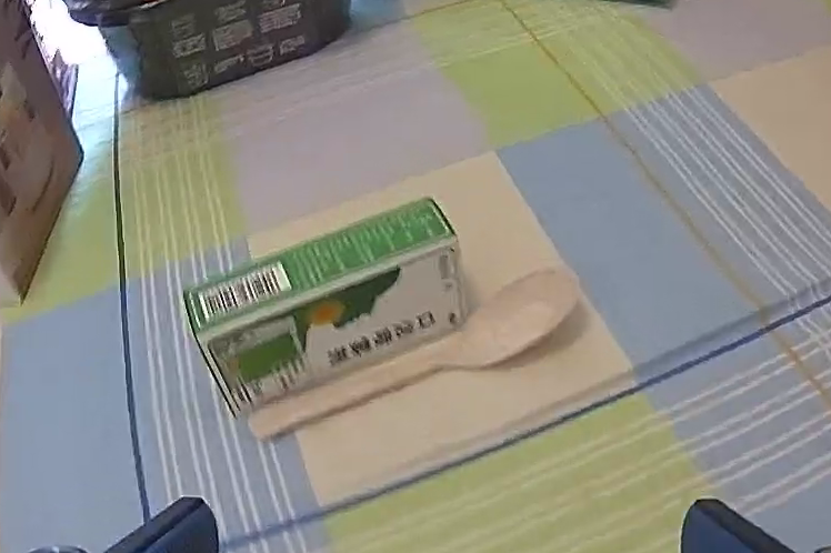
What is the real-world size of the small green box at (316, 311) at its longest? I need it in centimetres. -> Maybe 11.3 centimetres.
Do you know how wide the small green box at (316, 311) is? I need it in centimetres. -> Approximately 6.0 centimetres.
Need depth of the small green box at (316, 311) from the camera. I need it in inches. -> It's about 13.1 inches away.
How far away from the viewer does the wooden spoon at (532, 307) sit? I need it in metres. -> 0.372 metres.
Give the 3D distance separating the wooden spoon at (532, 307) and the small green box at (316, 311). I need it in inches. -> Approximately 3.9 inches.
